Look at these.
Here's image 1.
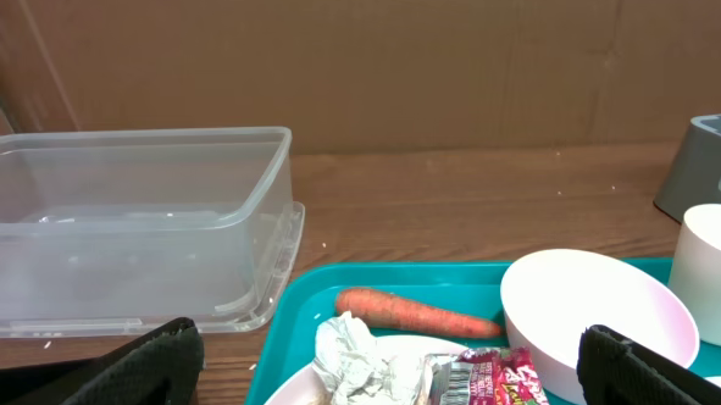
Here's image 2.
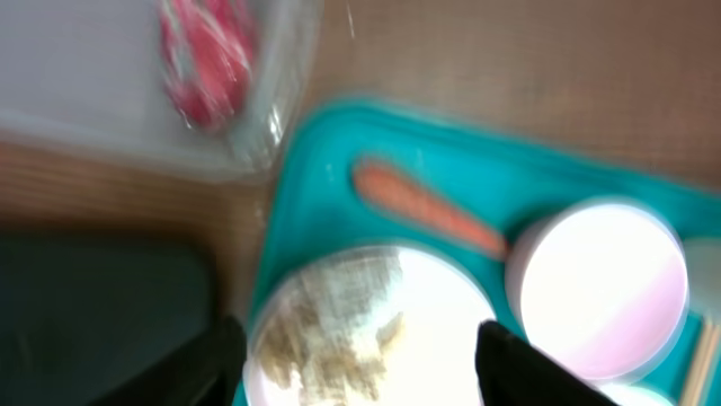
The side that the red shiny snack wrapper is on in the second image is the left.
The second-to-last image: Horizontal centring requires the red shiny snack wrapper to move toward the left.
